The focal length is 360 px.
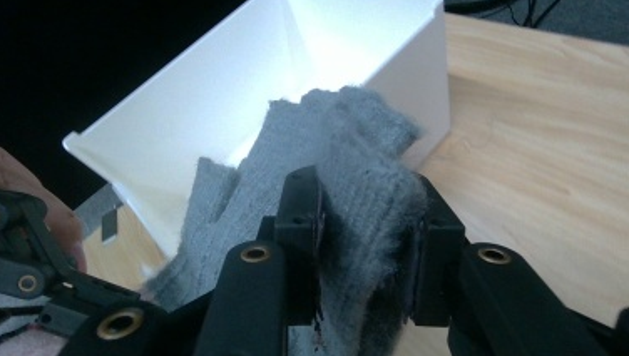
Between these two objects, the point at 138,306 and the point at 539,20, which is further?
the point at 539,20

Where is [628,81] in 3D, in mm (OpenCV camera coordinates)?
(301, -93, 346)

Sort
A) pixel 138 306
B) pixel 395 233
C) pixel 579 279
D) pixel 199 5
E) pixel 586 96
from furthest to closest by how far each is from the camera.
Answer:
pixel 199 5 > pixel 586 96 > pixel 579 279 > pixel 395 233 > pixel 138 306

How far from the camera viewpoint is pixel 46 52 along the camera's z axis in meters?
0.510

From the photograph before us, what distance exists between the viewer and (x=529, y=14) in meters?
1.350

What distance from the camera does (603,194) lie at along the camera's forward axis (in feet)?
0.959

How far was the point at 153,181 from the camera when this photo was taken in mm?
399

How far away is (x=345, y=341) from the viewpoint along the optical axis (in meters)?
0.086

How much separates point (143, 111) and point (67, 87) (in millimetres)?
278

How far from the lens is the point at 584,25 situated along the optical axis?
1.232 m

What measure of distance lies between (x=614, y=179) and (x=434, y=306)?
311mm

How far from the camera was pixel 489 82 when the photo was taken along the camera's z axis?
401 mm

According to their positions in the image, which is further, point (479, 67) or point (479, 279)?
point (479, 67)

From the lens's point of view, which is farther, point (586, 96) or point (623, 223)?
point (586, 96)

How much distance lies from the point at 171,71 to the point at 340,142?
32.5cm

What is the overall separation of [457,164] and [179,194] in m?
0.308

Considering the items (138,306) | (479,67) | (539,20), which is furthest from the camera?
(539,20)

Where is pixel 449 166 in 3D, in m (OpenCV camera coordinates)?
(0.132, -0.011, 0.356)

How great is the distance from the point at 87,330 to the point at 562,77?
450 millimetres

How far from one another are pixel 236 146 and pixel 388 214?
39.6 centimetres

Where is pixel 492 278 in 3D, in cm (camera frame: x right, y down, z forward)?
(3.2, 1.8, 6.4)

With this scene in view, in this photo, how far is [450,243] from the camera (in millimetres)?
75

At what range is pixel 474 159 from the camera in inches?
13.80
